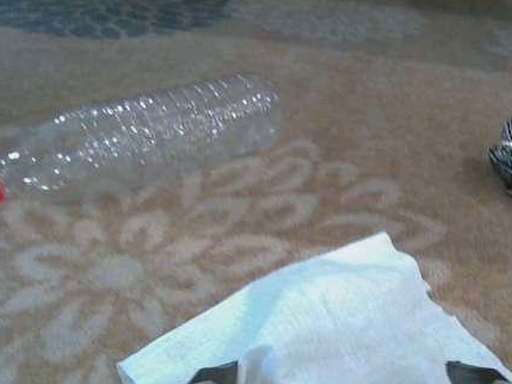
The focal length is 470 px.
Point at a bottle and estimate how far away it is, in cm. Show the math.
Location: (133, 142)
Endpoints: (108, 103), (126, 187)
Size in the image = √((126 - 108)² + (187 - 103)²) = 86 px
True size ≈ 6.1 cm
Depth = focal length · true size / size in the image = 470 · 6.1 / 86 = 33.3 cm
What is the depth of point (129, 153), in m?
0.339
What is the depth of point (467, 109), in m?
0.525
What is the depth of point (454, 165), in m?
0.425
